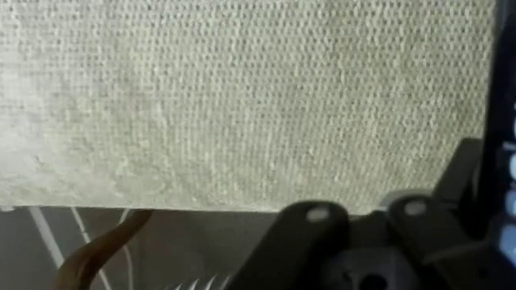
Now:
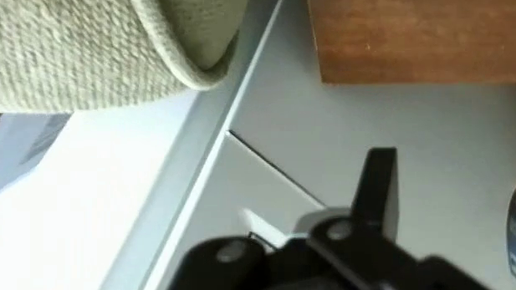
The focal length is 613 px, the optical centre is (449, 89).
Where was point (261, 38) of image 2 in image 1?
out of view
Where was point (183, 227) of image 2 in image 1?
out of view
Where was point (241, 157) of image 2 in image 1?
out of view
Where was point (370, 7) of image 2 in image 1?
out of view
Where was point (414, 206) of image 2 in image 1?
out of view
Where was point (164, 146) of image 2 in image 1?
out of view
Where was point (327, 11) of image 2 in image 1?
out of view
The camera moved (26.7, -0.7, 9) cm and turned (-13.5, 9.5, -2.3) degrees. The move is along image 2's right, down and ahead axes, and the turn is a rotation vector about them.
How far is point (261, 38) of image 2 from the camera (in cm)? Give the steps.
Same point in image 1: out of view, so can't triangulate
Estimated depth ≈ 37.1 cm
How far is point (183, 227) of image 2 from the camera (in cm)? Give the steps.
Same point in image 1: out of view, so can't triangulate
Estimated depth ≈ 28.6 cm
